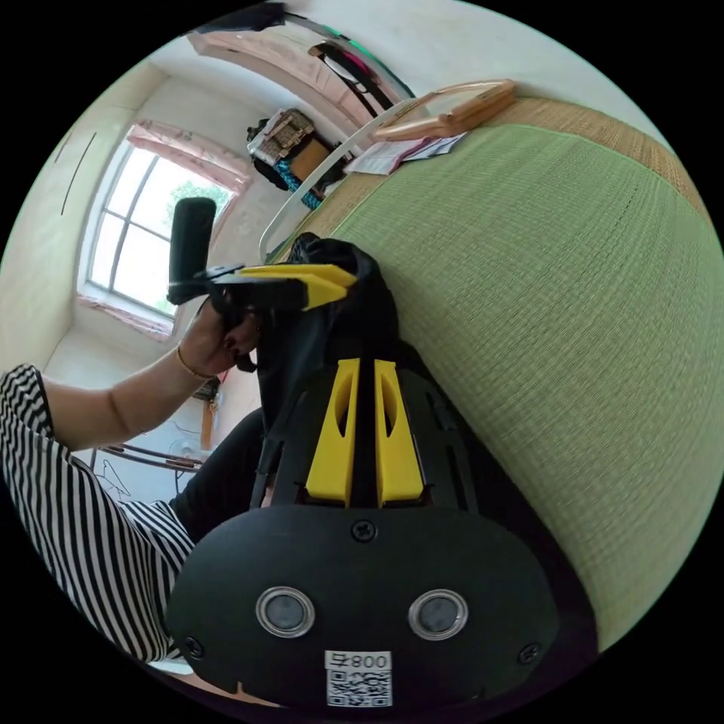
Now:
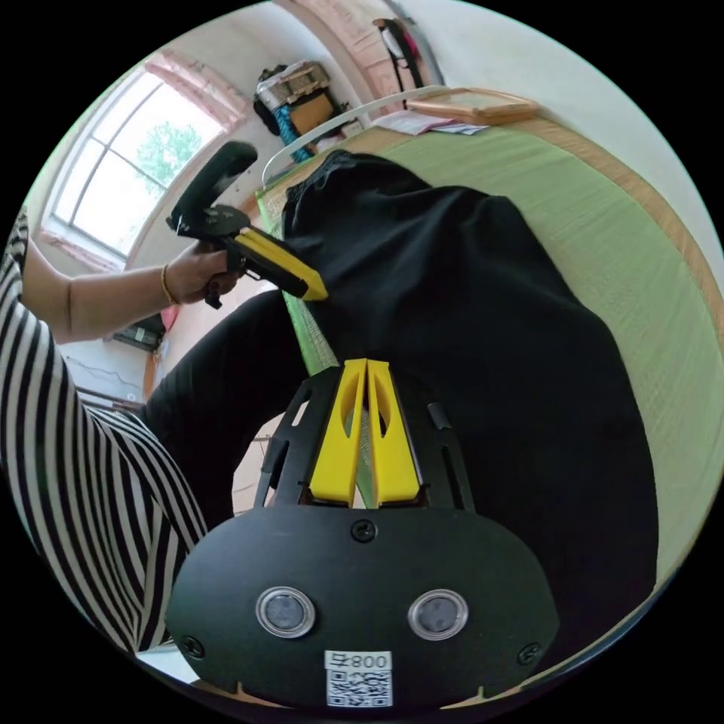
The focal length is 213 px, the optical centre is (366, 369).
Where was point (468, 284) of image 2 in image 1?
hidden
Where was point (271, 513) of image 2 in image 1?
on the gripper
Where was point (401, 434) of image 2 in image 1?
moved
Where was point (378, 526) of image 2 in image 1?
on the gripper
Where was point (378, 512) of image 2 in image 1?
on the gripper
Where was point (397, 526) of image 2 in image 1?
on the gripper
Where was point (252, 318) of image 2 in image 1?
[245, 442]
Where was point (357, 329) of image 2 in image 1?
hidden
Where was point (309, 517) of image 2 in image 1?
on the gripper
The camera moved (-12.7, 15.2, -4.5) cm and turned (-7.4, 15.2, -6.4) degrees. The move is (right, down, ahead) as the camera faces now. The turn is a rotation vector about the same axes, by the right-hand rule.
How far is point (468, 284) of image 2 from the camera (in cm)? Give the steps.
Same point in image 1: hidden, so can't triangulate
Depth by eye ≈ 21.7 cm
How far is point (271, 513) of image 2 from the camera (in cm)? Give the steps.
Same point in image 1: it moves with the camera, so can't triangulate
Depth by eye ≈ 4.6 cm
